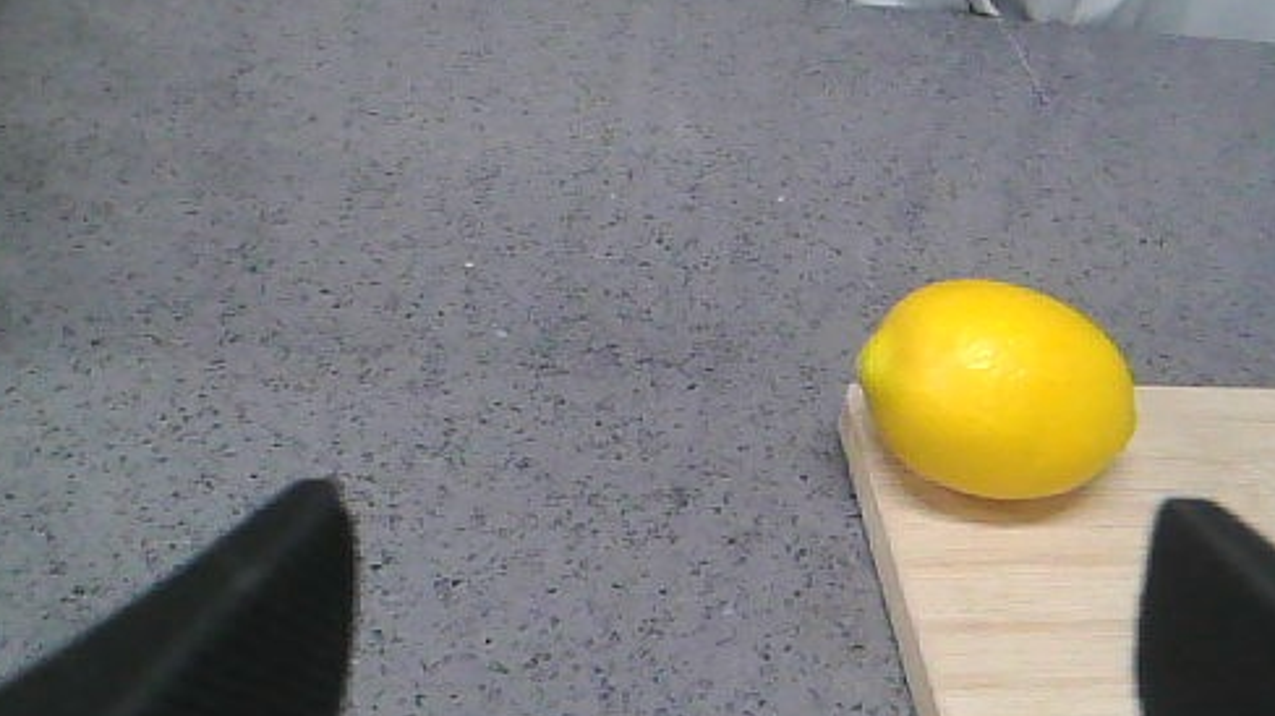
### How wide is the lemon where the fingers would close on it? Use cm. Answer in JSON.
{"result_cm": 7.9}

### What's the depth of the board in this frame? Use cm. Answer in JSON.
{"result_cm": 37.1}

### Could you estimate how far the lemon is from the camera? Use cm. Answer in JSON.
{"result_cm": 36.0}

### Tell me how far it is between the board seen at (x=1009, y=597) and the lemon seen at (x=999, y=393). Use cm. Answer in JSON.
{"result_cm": 6.1}

